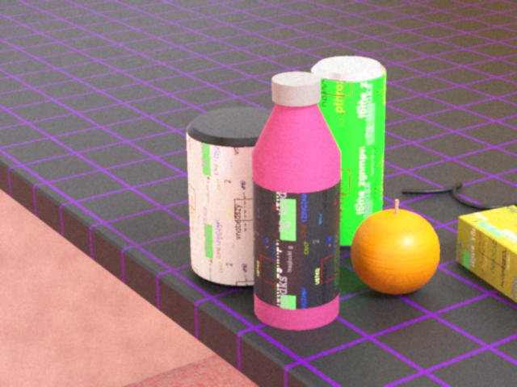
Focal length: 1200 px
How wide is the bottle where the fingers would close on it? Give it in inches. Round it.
Approx. 2 inches

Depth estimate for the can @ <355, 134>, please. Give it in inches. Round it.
Approx. 33 inches

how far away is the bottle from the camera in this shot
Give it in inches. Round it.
Approx. 29 inches

